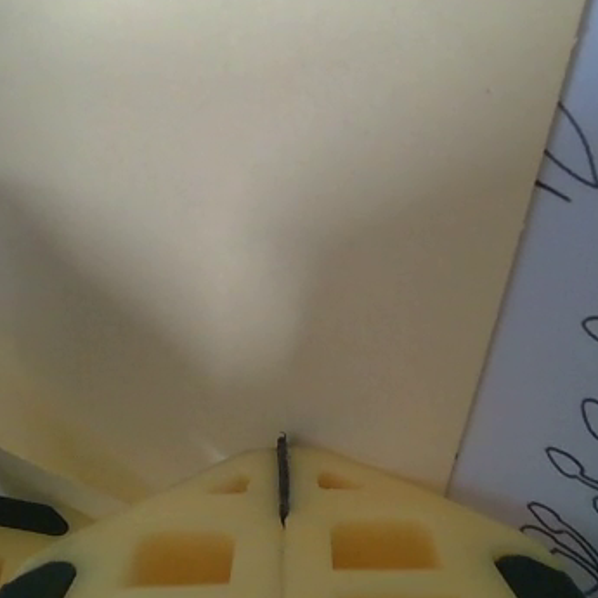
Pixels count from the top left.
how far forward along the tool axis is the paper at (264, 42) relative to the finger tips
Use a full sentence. Depth-wise, along the approach, the paper at (264, 42) lies in front of the fingers by 10 millimetres.
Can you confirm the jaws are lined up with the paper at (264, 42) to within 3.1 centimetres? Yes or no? no
